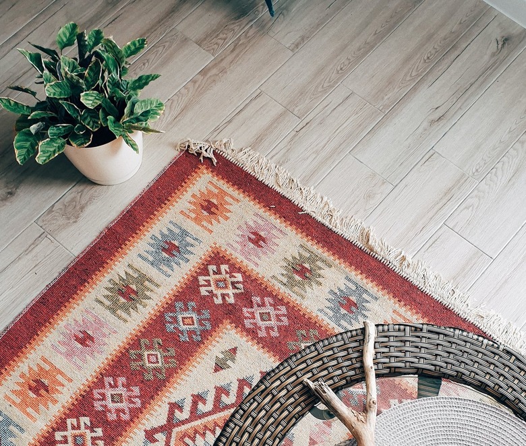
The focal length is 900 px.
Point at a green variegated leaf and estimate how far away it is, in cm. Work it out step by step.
Position in the image: (141, 129)
Opposite edges: (123, 125), (164, 132)
Apparent span = √((164 − 123)² + (132 − 125)²) = 42 px
True span ≈ 10.5 cm
Distance from the camera = focal length × true span ÷ apparent span = 900 × 10.5 ÷ 42 = 225.0 cm
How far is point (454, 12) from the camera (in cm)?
277.6
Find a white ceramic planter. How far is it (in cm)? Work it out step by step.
Position in the image: (108, 160)
Opposite edges: (73, 164), (141, 157)
Apparent span = √((141 − 73)² + (164 − 157)²) = 68 px
True span ≈ 18.5 cm
Distance from the camera = focal length × true span ÷ apparent span = 900 × 18.5 ÷ 68 = 244.9 cm
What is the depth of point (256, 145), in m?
2.572
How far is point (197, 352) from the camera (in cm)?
231.0
